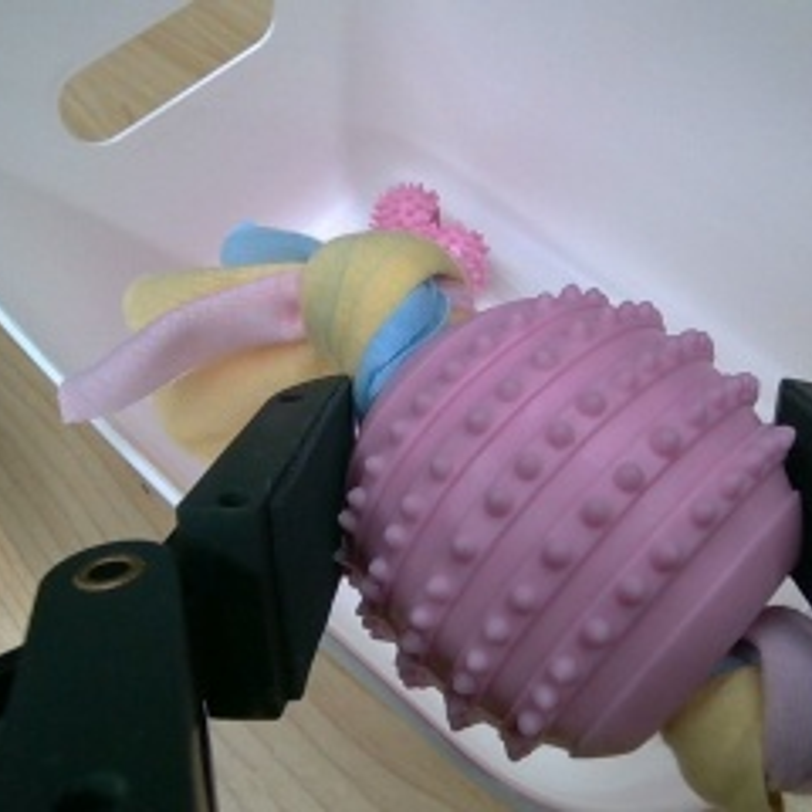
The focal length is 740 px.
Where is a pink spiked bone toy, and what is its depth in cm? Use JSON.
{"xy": [570, 515], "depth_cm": 7.4}
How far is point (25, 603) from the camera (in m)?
0.263
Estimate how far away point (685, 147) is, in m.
0.231
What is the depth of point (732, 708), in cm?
7.9
